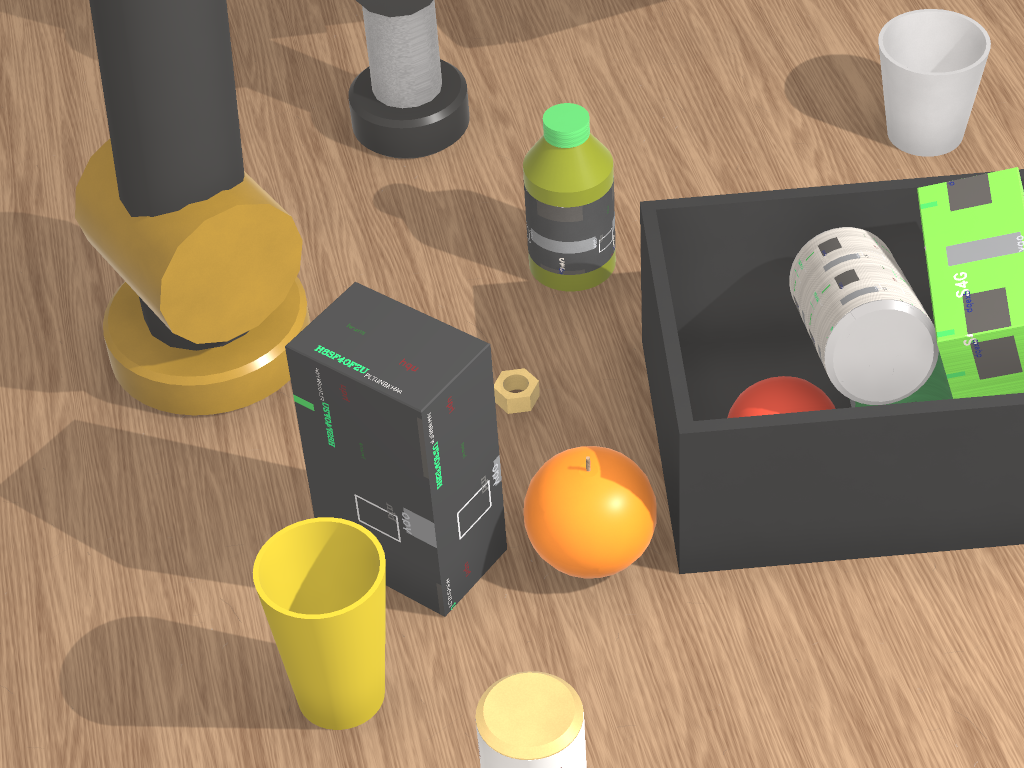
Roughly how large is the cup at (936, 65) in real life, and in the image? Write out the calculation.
Actual size: about 10.2 cm
Opposite edges: (931, 9), (945, 153)
Size in the image = sqrt((945 - 931)^2 + (153 - 9)^2) = 145 px
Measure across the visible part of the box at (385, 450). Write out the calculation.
Actual size: about 11.3 cm
Opposite edges: (304, 457), (497, 441)
Size in the image = sqrt((497 - 304)^2 + (457 - 441)^2) = 194 px
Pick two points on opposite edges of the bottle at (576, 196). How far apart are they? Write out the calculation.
Actual size: about 5.8 cm
Opposite edges: (525, 198), (613, 195)
Size in the image = sqrt((613 - 525)^2 + (198 - 195)^2) = 88 px
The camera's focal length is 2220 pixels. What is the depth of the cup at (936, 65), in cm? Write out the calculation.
Depth = focal length * actual size / size in the image = 2220 * 10.2 / 145 = 156.2 cm
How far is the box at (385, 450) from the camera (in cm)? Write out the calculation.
Depth = focal length * actual size / size in the image = 2220 * 11.3 / 194 = 129.3 cm
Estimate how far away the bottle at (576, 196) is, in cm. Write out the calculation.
Depth = focal length * actual size / size in the image = 2220 * 5.8 / 88 = 146.3 cm
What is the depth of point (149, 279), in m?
1.35
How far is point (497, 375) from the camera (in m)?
1.44
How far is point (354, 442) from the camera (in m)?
1.24
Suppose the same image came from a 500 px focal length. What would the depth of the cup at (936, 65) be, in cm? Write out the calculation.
Depth = focal length * actual size / size in the image = 500 * 10.2 / 145 = 35.2 cm
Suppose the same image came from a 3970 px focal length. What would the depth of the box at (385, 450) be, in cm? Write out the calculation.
Depth = focal length * actual size / size in the image = 3970 * 11.3 / 194 = 231.2 cm
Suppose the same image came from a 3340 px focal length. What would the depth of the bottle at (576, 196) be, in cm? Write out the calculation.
Depth = focal length * actual size / size in the image = 3340 * 5.8 / 88 = 220.1 cm
